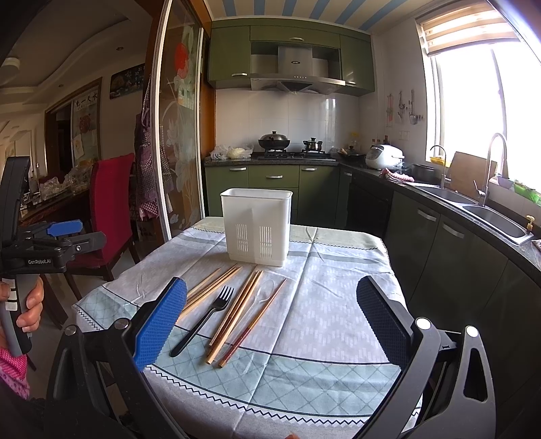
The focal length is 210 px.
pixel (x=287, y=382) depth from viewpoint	0.20 m
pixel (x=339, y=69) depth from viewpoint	1.61 m
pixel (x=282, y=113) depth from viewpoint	2.13 m
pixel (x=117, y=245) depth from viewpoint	1.04 m
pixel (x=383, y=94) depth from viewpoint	1.62 m
